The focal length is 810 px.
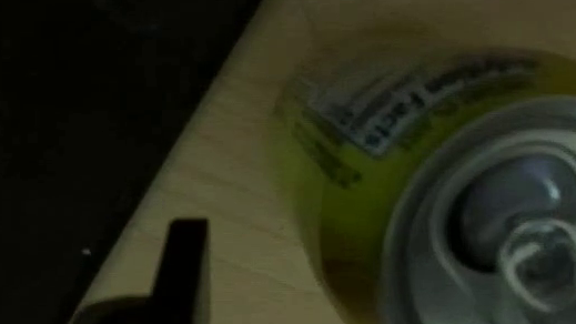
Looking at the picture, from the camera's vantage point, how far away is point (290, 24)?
23.0 cm

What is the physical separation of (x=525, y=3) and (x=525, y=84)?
12.2cm

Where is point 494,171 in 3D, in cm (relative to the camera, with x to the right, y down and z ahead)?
(3.1, 0.1, 12.1)

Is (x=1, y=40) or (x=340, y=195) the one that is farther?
(x=1, y=40)

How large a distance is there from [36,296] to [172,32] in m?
0.087

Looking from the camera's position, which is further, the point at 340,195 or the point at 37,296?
the point at 37,296

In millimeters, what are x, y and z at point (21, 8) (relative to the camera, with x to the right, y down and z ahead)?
(-72, -41, 219)

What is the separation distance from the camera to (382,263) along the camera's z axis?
0.124m

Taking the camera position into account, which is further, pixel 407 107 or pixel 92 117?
pixel 92 117

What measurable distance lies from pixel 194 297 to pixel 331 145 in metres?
0.039

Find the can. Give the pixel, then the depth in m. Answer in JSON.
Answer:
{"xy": [353, 199], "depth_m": 0.134}

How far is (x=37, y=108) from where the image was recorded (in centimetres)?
22.5

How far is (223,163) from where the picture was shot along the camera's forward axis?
0.776ft

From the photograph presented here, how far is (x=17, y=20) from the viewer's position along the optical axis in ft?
0.719

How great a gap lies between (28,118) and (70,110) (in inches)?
0.46

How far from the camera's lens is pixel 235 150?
236 mm

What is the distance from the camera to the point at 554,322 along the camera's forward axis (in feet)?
0.400

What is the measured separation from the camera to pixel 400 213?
0.404ft
